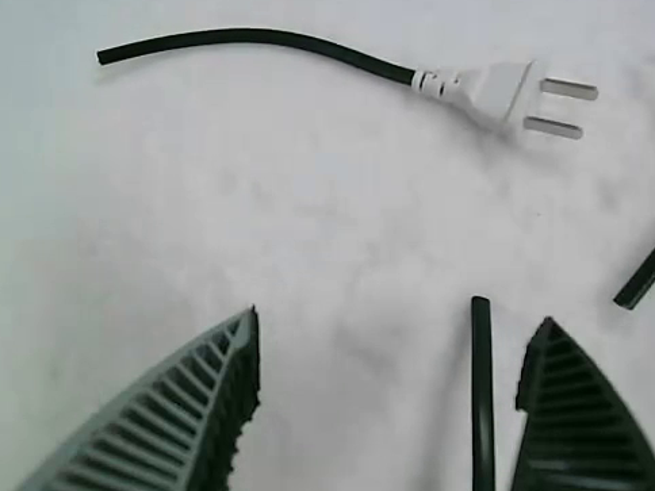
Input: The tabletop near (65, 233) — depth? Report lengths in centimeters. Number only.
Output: 22.5
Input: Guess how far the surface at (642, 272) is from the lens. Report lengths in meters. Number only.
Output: 0.167
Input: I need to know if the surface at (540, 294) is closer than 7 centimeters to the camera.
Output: No
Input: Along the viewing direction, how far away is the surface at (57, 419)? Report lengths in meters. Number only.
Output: 0.201
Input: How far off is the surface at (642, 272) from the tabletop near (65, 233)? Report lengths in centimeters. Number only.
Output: 19.0
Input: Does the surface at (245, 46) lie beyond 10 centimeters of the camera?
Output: Yes
